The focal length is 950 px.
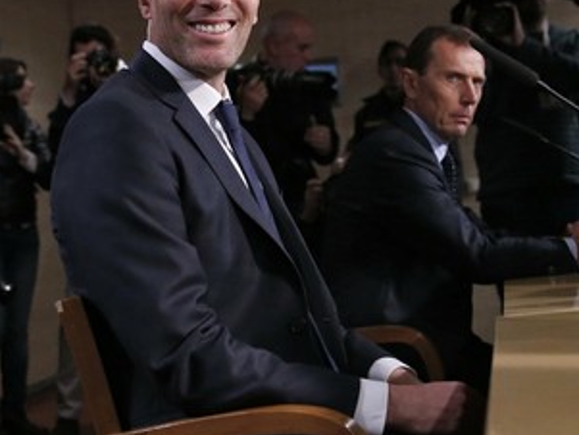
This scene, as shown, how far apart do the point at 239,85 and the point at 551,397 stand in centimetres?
257

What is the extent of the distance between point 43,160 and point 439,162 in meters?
2.30

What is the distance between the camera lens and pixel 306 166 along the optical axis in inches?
138

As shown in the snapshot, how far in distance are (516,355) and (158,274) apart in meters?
0.43

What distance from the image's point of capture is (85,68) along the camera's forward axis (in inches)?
143

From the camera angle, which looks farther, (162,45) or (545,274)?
(545,274)

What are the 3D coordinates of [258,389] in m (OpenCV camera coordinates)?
(-0.04, 0.20, 1.13)

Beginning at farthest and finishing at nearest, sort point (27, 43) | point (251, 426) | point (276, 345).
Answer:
point (27, 43) > point (276, 345) > point (251, 426)

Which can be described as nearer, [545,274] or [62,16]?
[545,274]

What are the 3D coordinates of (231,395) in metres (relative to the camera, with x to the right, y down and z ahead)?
(-0.07, 0.21, 1.12)

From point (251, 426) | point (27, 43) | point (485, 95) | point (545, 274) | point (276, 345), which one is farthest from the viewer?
point (27, 43)

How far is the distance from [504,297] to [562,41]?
1.62 m

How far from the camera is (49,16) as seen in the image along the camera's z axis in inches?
232

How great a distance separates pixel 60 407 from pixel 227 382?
10.2 ft

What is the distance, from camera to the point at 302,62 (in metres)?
3.70

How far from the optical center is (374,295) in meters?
2.09

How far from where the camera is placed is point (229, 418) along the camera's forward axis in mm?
1077

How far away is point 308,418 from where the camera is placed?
1069 millimetres

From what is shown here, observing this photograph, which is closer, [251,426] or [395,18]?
[251,426]

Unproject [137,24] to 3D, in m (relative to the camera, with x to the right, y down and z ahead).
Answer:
(-0.98, -1.25, 6.23)

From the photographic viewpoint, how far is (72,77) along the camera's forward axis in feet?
12.0

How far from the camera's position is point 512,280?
2110 mm

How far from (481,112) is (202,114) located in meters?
1.88
